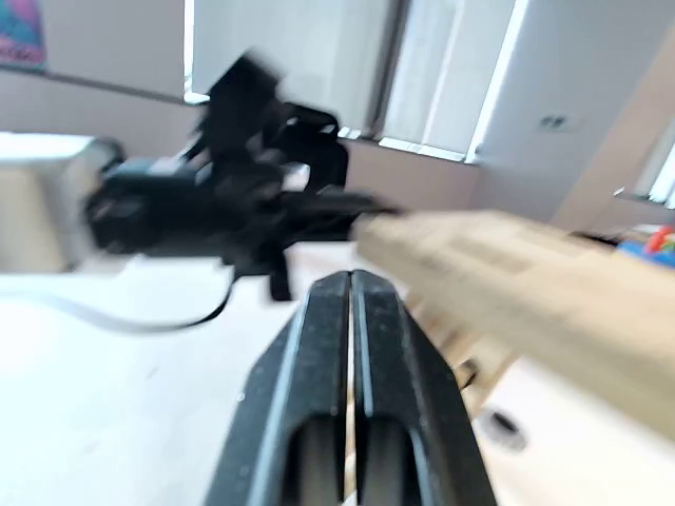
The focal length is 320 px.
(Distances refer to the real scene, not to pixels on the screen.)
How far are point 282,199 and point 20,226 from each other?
113mm

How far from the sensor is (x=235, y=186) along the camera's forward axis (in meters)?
0.163

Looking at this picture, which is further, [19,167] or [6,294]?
[6,294]

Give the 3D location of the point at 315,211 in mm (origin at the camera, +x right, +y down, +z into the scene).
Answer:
(-16, -33, 185)

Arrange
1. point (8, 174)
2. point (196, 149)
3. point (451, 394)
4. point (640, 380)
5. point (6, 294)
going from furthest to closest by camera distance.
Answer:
point (6, 294)
point (196, 149)
point (8, 174)
point (640, 380)
point (451, 394)

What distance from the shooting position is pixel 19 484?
0.217 metres

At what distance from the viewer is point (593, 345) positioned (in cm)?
9.6

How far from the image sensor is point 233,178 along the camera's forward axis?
0.161 meters

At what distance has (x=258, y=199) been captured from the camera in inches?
6.73

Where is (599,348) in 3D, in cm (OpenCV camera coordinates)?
(7.6, 2.4, 9.5)

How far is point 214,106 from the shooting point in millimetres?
150

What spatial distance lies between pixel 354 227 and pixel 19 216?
15.0cm

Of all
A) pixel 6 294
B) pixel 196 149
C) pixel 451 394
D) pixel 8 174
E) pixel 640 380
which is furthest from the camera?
pixel 6 294

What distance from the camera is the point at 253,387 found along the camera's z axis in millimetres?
60

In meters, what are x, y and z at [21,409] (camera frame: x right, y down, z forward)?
(-0.272, 0.119, 0.266)

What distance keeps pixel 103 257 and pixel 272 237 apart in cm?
8.1

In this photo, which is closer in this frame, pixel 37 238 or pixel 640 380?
pixel 640 380

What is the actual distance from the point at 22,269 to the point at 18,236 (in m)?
0.016

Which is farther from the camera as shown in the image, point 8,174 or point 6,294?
point 6,294

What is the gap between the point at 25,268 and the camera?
14.0 cm

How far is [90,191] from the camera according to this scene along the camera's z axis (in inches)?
5.68

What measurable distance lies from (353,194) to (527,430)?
1.166ft
